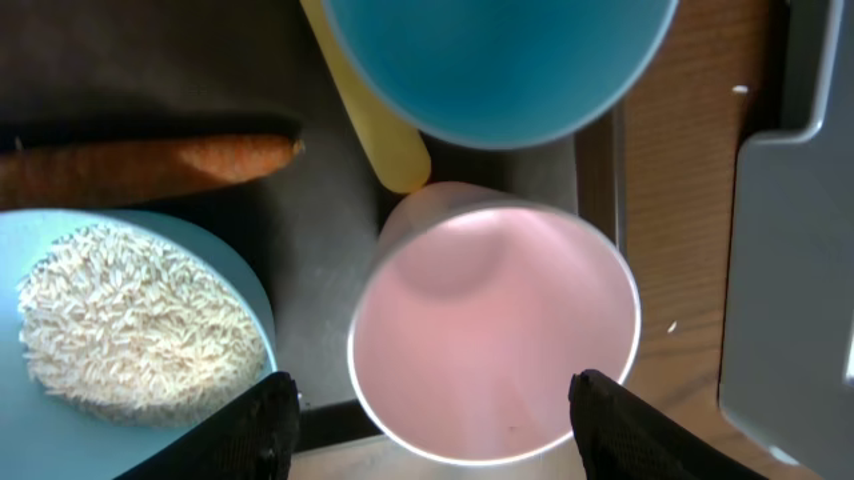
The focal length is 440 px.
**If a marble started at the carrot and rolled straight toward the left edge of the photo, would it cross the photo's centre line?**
no

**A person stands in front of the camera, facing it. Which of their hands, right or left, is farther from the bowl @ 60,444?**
left

